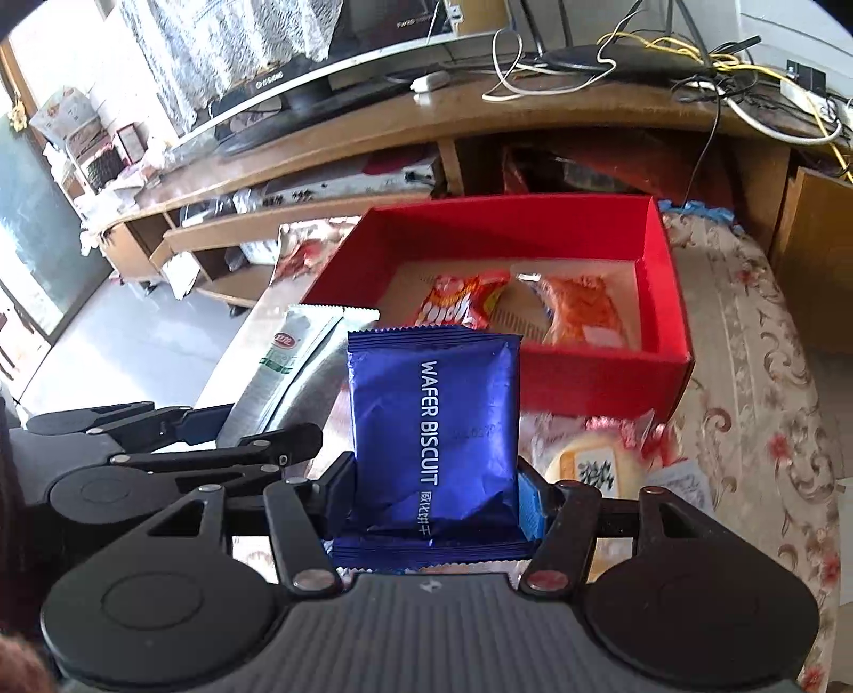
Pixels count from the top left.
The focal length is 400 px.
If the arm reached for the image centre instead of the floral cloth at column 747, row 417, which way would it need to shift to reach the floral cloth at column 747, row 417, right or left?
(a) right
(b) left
(a)

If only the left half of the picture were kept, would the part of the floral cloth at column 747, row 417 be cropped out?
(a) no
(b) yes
(b)

